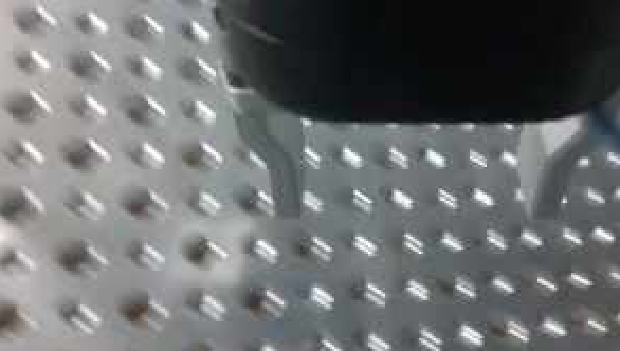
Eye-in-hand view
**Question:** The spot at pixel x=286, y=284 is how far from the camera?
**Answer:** About 170 millimeters

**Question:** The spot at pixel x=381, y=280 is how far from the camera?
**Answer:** About 177 millimeters

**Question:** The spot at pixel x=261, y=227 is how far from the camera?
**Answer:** About 175 millimeters

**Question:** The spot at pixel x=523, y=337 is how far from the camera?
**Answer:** About 181 millimeters

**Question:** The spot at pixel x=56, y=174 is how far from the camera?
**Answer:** About 167 millimeters

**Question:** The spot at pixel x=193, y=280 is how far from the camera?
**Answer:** About 164 millimeters

